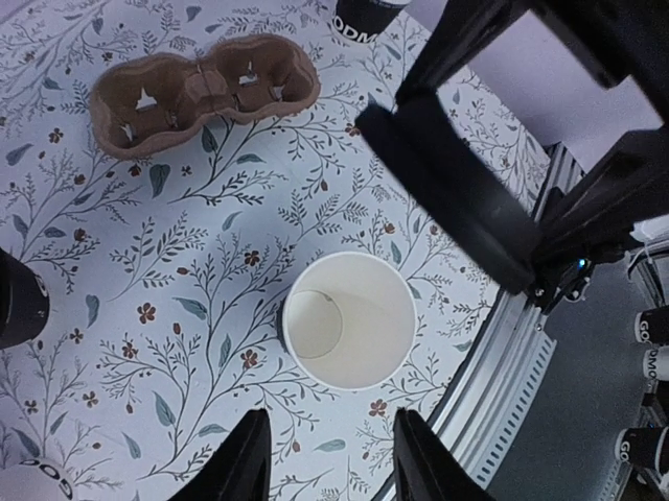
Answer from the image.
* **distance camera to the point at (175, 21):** 33.5 centimeters
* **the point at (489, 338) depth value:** 37.7 centimeters
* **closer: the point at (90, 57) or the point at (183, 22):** The point at (90, 57)
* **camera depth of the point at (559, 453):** 38.1 centimeters
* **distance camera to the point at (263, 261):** 31.2 centimeters
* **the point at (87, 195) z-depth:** 26.8 centimeters
